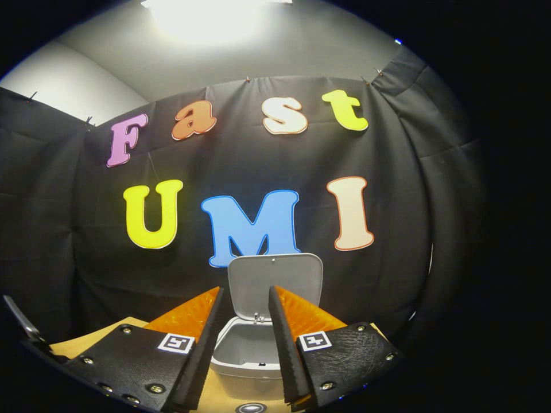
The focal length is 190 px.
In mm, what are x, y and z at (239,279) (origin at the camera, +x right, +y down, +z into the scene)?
(-71, 173, 351)

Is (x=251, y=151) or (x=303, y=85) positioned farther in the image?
(x=303, y=85)

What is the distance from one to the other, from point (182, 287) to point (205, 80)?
1806 millimetres

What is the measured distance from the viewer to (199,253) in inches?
23.46

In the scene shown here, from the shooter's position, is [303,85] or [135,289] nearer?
[135,289]

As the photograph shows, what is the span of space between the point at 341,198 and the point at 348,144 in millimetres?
271

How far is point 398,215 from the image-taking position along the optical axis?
63.3cm

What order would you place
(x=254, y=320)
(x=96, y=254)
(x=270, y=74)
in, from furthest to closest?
1. (x=270, y=74)
2. (x=96, y=254)
3. (x=254, y=320)

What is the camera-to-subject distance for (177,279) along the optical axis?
1.890 ft

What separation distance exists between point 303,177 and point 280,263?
0.41m

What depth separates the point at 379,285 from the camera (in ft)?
1.95

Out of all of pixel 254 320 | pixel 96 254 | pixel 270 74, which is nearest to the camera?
pixel 254 320

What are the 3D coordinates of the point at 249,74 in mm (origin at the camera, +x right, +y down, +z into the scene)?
(-167, -1318, 1193)

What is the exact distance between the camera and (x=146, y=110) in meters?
0.67

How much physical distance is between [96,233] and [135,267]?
328mm

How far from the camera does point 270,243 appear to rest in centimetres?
60.9

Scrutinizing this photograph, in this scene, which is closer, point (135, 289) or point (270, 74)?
point (135, 289)

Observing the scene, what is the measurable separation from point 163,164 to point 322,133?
0.67 m

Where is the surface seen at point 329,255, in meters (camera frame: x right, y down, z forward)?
(0.196, 0.195, 0.614)

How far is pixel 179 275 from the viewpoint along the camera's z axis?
0.58 m

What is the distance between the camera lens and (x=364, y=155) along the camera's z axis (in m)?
0.68

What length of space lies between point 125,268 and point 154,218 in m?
0.32

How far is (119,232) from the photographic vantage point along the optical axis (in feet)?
1.89
